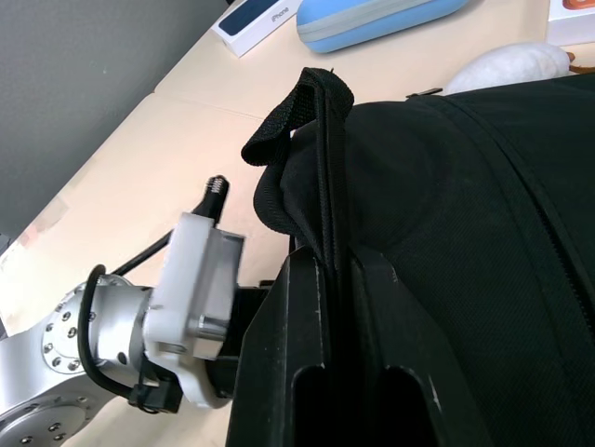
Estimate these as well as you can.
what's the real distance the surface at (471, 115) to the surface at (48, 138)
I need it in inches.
They're about 25.3 inches apart.
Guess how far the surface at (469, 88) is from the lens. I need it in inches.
I'd say 10.9 inches.
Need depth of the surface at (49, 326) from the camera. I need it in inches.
The depth is 7.8 inches.
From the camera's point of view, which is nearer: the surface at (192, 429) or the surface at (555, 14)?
Should be the surface at (192, 429).
